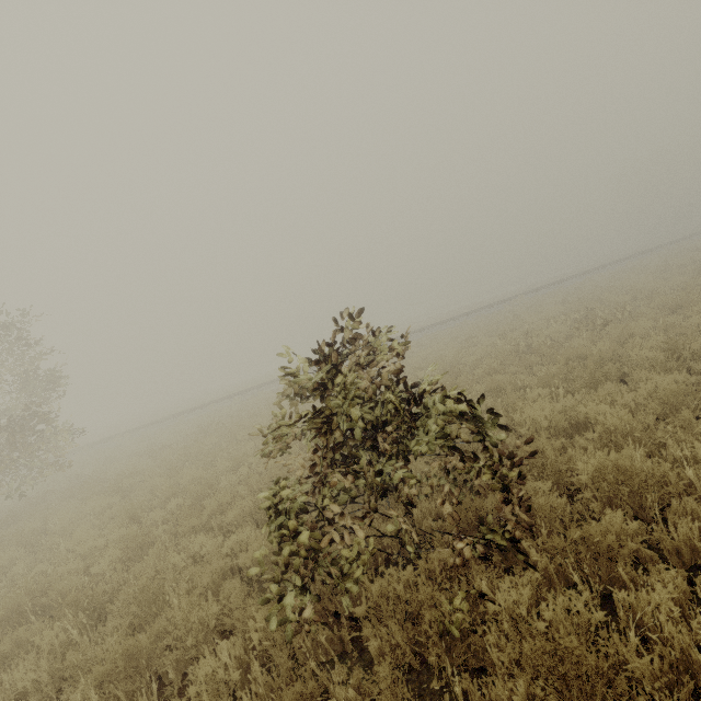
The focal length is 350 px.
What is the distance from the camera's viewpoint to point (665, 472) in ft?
13.0

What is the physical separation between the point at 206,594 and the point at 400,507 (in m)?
2.86

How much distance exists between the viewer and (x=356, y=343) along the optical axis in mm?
3873

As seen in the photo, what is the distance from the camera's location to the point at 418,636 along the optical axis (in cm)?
318

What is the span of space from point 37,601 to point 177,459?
21.8 ft

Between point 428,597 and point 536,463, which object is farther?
point 536,463

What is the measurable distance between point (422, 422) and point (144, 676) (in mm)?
4020

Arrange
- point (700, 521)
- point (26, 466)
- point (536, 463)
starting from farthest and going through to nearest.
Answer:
point (26, 466) → point (536, 463) → point (700, 521)

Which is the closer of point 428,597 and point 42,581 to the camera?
point 428,597

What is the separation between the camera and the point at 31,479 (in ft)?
42.0

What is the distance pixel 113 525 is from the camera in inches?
334

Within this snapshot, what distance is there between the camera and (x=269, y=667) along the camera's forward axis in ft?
11.8

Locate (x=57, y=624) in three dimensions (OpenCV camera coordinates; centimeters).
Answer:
(-409, 383, 490)

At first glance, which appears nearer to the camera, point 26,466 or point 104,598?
point 104,598

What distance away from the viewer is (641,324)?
973 cm

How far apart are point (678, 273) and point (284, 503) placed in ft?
69.4

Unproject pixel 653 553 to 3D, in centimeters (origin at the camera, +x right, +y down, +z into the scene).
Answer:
(280, 188, 324)

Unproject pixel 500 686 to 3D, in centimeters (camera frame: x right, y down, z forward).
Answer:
(102, 229, 239)

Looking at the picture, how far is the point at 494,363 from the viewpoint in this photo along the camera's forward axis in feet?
34.8

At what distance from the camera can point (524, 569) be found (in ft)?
12.3

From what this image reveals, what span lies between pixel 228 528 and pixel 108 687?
2.77 m

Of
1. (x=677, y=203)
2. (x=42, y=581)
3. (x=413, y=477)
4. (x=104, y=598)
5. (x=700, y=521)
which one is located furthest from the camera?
(x=677, y=203)
